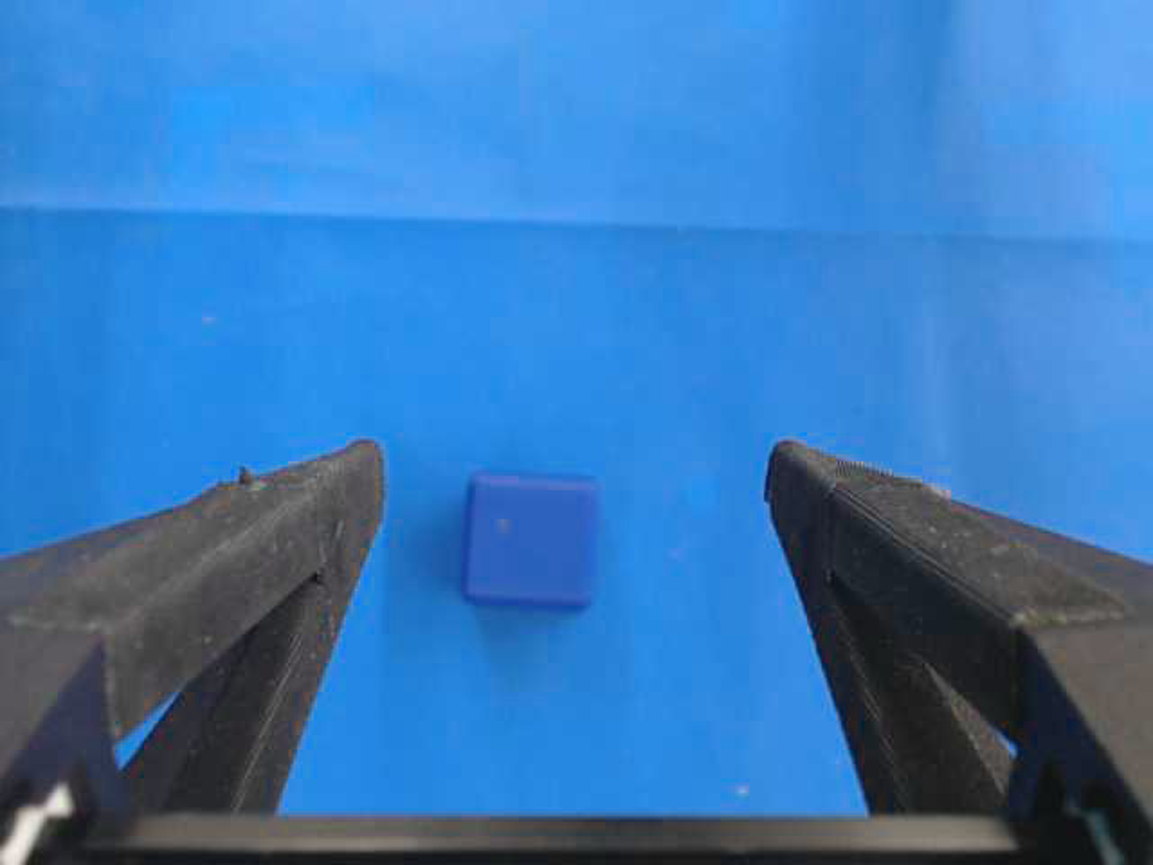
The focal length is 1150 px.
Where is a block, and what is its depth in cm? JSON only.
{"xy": [532, 537], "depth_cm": 33.7}
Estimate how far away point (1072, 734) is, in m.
0.087
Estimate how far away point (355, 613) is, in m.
0.370
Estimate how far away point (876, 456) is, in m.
0.384
